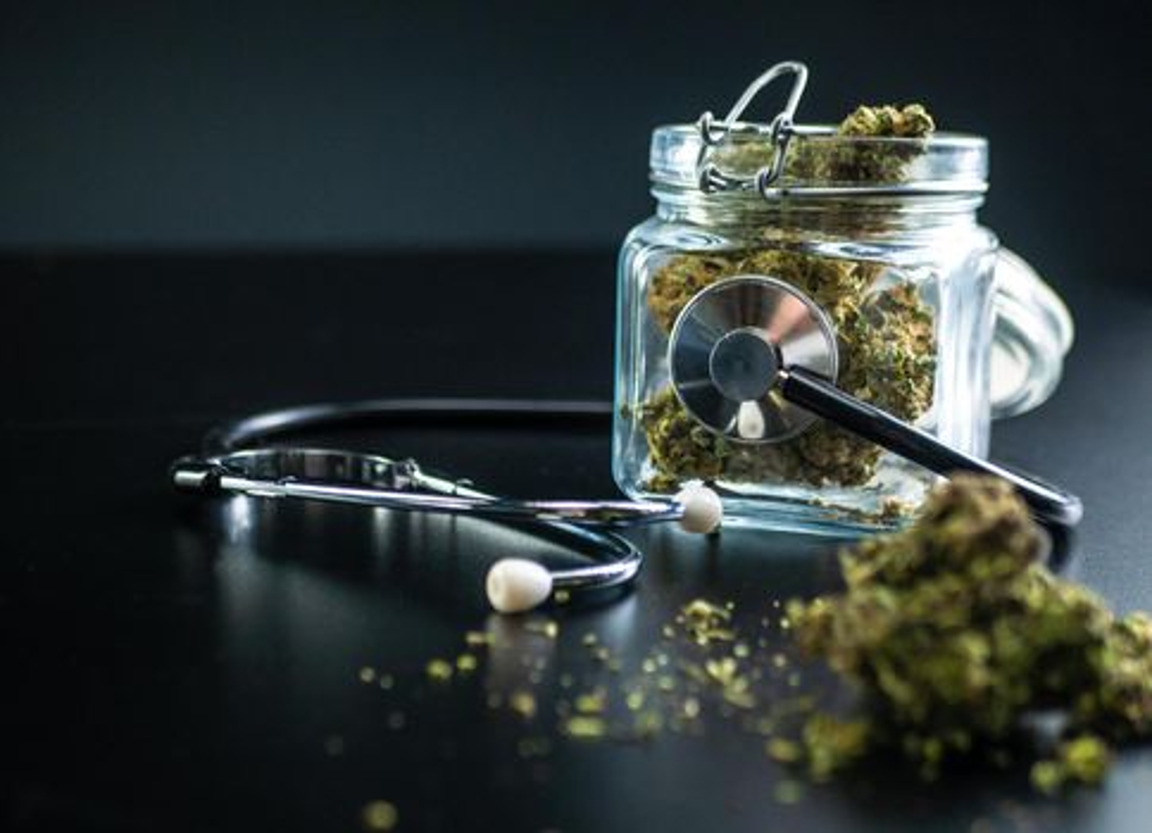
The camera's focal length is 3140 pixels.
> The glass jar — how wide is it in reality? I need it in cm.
11.3cm
